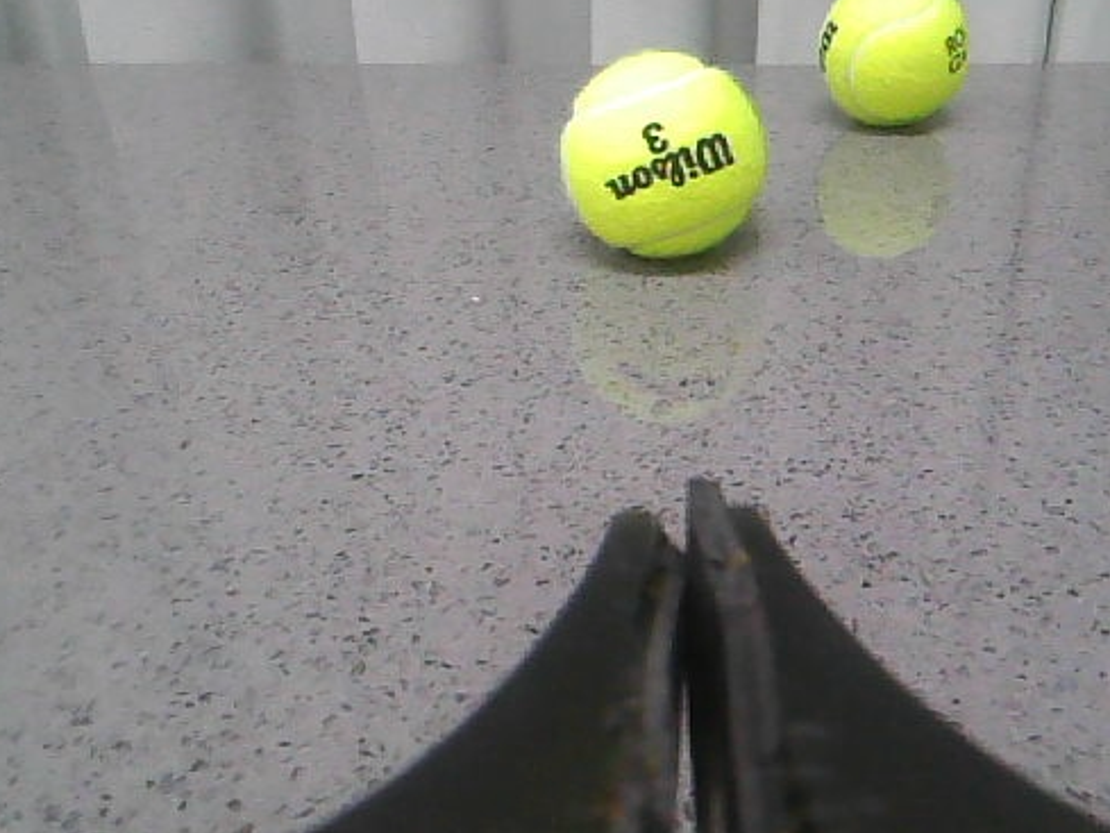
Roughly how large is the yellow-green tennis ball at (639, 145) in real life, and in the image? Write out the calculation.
True span ≈ 7.0 cm
Edges: (570, 119), (758, 191)
Span in pixels = sqrt((758 - 570)^2 + (191 - 119)^2) = 201 px
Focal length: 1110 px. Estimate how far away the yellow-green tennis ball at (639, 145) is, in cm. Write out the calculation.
Depth = focal length * true span / span in pixels = 1110 * 7.0 / 201 = 38.7 cm
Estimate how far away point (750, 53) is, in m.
0.658
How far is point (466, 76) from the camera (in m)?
0.664
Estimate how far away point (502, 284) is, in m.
0.383
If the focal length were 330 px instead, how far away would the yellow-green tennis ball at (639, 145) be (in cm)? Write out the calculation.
Depth = focal length * true span / span in pixels = 330 * 7.0 / 201 = 11.5 cm
